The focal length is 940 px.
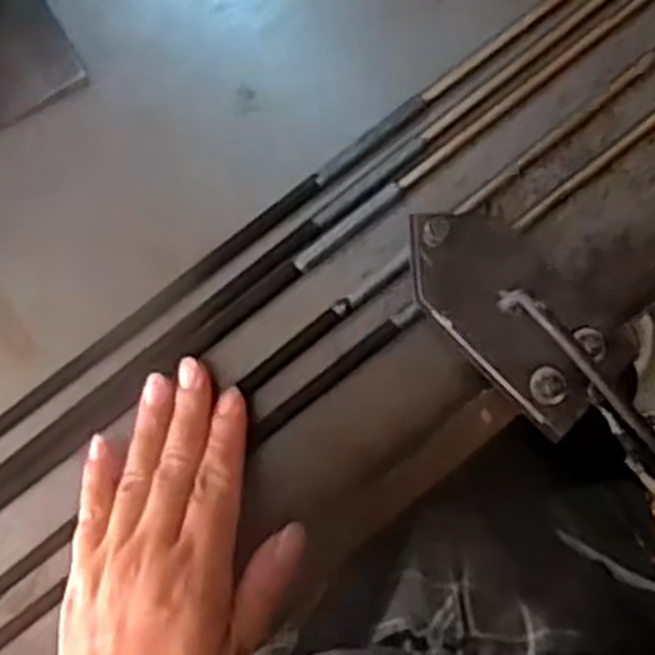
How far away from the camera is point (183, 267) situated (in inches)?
17.45

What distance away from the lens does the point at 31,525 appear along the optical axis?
0.45 meters

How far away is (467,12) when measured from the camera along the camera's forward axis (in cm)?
43.2

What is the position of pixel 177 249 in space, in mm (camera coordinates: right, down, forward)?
(-71, -37, 443)

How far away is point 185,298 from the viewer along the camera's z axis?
0.45 m

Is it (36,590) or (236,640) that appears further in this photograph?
(36,590)

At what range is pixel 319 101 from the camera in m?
0.43

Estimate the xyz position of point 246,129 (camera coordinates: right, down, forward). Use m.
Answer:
(-0.038, -0.094, 0.439)

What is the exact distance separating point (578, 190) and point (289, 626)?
23.0 cm

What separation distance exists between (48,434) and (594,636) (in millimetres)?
255

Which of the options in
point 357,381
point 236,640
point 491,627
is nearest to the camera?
point 491,627

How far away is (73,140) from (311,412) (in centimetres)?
17.2

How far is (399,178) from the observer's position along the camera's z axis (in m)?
0.43

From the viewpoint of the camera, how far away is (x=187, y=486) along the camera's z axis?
1.358 feet

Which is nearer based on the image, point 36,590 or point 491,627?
point 491,627

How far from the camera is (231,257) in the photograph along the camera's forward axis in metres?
0.44

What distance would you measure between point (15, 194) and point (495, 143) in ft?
0.75

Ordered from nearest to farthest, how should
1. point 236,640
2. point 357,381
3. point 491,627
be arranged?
point 491,627
point 236,640
point 357,381

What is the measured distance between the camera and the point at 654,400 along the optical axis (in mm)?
1260

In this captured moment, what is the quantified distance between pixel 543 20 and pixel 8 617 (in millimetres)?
374

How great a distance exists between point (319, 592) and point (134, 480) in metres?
0.09

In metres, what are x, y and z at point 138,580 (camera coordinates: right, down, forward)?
(-0.077, 0.102, 0.399)
